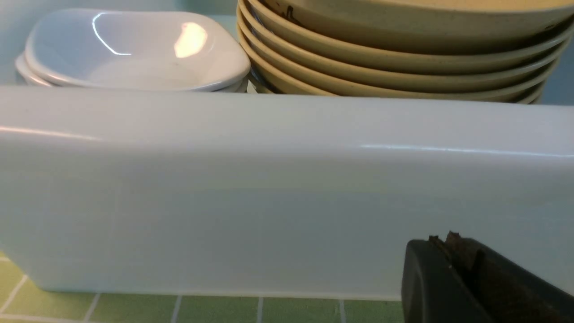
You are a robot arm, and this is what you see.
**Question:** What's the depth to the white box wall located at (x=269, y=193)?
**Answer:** 16.1cm

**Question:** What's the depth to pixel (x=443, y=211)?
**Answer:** 17.0cm

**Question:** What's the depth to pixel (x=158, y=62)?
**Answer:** 30.1cm

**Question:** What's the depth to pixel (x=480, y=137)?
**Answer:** 15.1cm

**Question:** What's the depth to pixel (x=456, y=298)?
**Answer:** 8.7cm

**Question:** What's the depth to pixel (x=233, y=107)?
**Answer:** 15.6cm

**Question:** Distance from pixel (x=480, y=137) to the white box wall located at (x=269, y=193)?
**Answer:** 8.2cm

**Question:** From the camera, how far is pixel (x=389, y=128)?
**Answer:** 15.1cm

